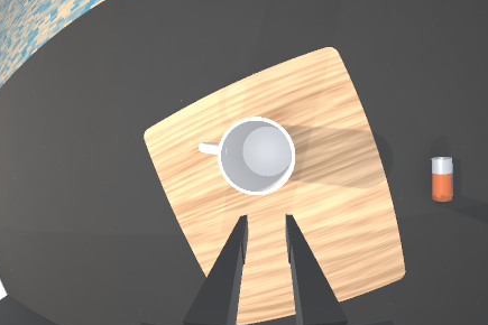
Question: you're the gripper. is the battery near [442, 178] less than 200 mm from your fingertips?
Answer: No

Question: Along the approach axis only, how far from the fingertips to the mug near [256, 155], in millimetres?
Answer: 182 mm

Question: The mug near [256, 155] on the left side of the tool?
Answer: Yes

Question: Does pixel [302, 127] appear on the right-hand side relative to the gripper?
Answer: Yes

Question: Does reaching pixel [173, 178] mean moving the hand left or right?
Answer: Left

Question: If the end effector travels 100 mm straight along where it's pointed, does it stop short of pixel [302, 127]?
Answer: Yes

